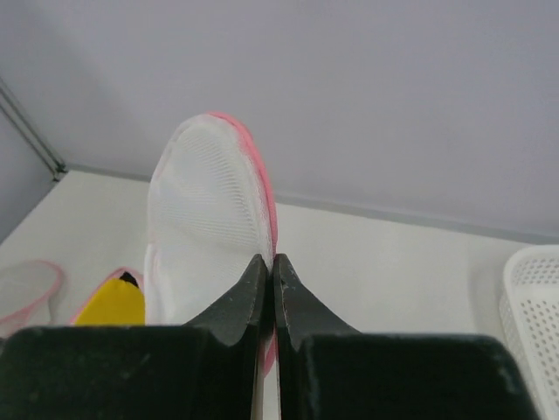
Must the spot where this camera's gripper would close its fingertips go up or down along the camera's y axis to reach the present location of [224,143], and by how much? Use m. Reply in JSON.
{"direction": "up", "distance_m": 0.054}

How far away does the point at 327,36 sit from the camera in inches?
17.53

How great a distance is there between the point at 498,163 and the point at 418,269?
0.204 m

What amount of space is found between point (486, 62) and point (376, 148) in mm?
188

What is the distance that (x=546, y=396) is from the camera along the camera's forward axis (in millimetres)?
361

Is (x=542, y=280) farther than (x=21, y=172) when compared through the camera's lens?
No

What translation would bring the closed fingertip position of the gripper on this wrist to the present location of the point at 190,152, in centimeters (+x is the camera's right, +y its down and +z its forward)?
(-4.6, -5.4, 4.3)

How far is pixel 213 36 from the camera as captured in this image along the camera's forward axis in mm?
488

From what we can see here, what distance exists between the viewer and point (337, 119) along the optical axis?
53.6 cm

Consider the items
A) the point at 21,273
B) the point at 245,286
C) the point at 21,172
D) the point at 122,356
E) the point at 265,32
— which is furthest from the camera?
the point at 21,172

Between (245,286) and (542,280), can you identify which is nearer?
(245,286)

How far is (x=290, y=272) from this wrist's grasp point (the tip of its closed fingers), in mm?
30

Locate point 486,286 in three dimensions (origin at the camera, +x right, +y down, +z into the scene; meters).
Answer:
(0.327, 0.116, 0.533)

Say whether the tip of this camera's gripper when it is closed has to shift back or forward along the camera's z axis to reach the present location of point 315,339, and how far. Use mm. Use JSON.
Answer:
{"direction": "back", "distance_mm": 115}

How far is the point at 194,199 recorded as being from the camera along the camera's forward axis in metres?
0.196

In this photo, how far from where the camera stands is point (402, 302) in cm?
53.0

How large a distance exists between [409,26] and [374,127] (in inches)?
5.95

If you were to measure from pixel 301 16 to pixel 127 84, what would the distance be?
0.339 meters

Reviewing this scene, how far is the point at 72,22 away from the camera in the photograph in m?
0.533

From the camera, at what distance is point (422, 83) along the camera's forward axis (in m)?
0.458

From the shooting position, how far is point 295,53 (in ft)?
1.554

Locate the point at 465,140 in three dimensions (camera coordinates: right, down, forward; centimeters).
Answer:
(27.5, -10.7, 50.3)

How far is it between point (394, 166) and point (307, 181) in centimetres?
16.3

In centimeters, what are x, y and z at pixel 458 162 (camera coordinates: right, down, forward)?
(28.2, -7.9, 53.4)

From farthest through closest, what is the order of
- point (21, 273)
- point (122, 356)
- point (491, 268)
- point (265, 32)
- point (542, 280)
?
point (21, 273) → point (491, 268) → point (542, 280) → point (265, 32) → point (122, 356)

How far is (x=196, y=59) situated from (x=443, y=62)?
0.351 m

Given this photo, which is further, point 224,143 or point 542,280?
point 542,280
